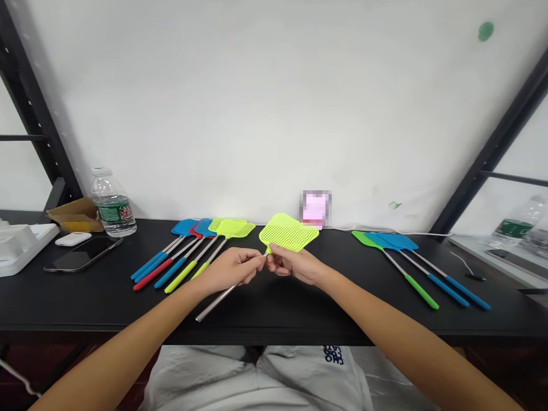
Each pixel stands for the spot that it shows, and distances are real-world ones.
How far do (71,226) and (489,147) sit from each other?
3.706ft

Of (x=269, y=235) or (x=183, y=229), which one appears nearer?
(x=269, y=235)

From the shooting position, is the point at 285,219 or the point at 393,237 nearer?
the point at 285,219

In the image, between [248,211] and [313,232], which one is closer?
[313,232]

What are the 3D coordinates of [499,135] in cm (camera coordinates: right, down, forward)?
(58.3, -24.1, 50.2)

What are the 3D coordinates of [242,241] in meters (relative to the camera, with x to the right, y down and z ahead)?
(-0.084, 0.127, 0.540)

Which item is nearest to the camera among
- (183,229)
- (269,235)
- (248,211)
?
(269,235)

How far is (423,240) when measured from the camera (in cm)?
65.3

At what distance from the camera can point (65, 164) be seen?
554 mm

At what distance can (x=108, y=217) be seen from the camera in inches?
19.70

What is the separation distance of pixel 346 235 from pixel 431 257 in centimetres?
23.1

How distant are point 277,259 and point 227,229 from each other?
0.795 feet

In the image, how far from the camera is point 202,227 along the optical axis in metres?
0.60

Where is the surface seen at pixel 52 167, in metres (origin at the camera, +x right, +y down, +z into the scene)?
(-0.576, -0.132, 0.549)

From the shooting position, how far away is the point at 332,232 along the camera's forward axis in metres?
0.66

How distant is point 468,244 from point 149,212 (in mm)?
1053

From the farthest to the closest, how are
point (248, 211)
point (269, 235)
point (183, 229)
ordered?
point (248, 211) > point (183, 229) > point (269, 235)

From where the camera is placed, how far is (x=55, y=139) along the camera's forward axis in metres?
0.52

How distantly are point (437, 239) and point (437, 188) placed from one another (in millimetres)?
246

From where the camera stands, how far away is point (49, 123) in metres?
0.50

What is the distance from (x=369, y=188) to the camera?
60.9 cm

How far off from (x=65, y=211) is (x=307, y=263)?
2.007 feet

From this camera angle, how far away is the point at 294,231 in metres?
0.40
